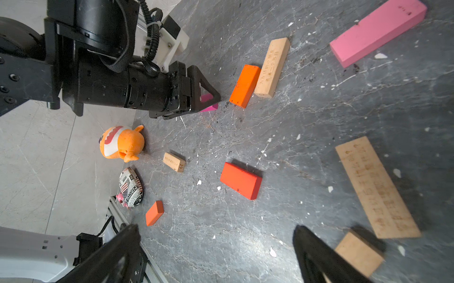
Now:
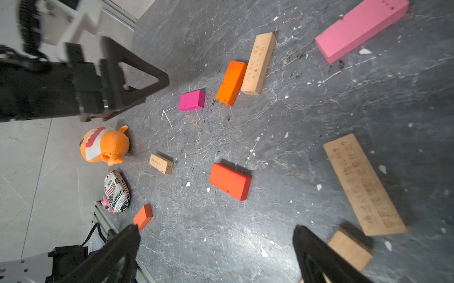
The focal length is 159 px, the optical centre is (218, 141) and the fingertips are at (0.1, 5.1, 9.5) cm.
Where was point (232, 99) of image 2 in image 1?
[245, 101]
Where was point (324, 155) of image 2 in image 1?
[336, 157]
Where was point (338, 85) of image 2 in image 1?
[353, 89]
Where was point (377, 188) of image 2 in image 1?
[390, 191]
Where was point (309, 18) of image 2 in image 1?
[324, 23]
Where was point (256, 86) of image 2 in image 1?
[270, 89]
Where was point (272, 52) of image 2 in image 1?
[286, 56]
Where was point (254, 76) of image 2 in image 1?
[267, 80]
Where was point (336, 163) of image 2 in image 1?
[348, 165]
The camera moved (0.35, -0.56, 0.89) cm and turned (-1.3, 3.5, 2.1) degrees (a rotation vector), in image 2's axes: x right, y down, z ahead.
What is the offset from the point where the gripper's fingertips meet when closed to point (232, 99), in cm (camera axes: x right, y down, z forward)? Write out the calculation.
In image 1: (245, 101)
Lens distortion: small
Without the rotation = (245, 101) rotated by (1.3, -3.5, -2.1) degrees = (234, 97)
Shift in x = 234 − 232 = 2 px, too small to triangulate
Depth ≈ 24.5 cm
Right of the camera ≈ 2.2 cm
Down from the camera ≈ -6.1 cm
Offset = (right, down, depth) − fingertips = (2.2, -6.1, 24.5) − (0.1, 5.1, 9.5) = (2.1, -11.2, 15.0) cm
Between the fingers? no
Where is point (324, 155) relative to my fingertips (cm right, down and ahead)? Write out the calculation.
In image 1: (336, 157)
Lens distortion: small
Without the rotation = (336, 157) rotated by (1.3, -3.5, -2.1) degrees = (322, 149)
Shift in y = 149 − 155 = -6 px, too small to triangulate
Depth ≈ 16.4 cm
Right of the camera = (x − centre x) × depth ÷ focal length = (324 − 218) × 16.4 ÷ 159 = 10.9 cm
Down from the camera = (y − centre y) × depth ÷ focal length = (155 − 141) × 16.4 ÷ 159 = 1.4 cm
Offset = (right, down, depth) − fingertips = (10.9, 1.4, 16.4) − (0.1, 5.1, 9.5) = (10.8, -3.7, 6.9) cm
Between the fingers? no
